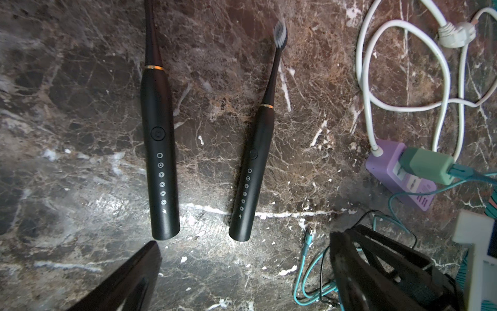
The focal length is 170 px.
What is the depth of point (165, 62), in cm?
15.3
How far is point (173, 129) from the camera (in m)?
0.151
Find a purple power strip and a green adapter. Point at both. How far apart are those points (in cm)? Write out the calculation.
Purple power strip: pixel (384, 165), depth ≈ 25.2 cm
Green adapter: pixel (428, 164), depth ≈ 22.3 cm
Offset across the image ≈ 3.5 cm
Depth offset = 25.2 - 22.3 = 2.9 cm
Total distance = sqrt(offset across the image^2 + depth offset^2) = sqrt(3.5^2 + 2.9^2) = 4.5 cm
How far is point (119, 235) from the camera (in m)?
0.161
